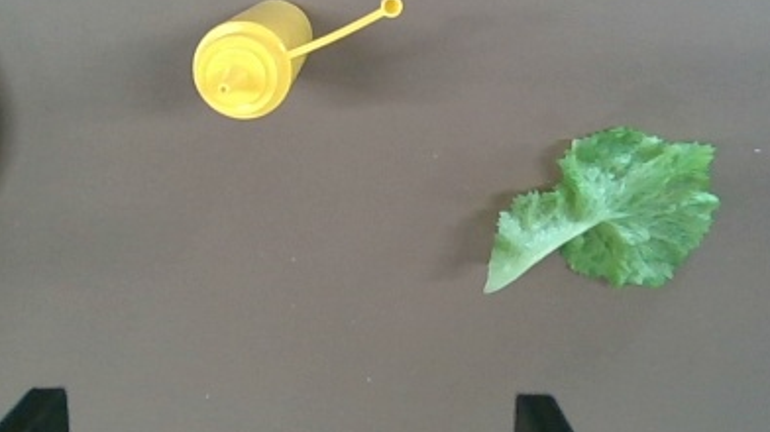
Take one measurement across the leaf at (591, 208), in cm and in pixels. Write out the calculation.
Real size ~ 14.3 cm
Edges: (504, 211), (716, 204)
Size in the image = sqrt((716 - 504)**2 + (211 - 204)**2) = 212 px
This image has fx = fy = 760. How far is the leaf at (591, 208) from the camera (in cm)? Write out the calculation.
Depth = focal length * real size / size in the image = 760 * 14.3 / 212 = 51.3 cm
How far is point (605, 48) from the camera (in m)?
0.49
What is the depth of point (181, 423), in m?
0.57
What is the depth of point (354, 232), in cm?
53.0
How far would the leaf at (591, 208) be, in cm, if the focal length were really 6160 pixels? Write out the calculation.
Depth = focal length * real size / size in the image = 6160 * 14.3 / 212 = 415.5 cm
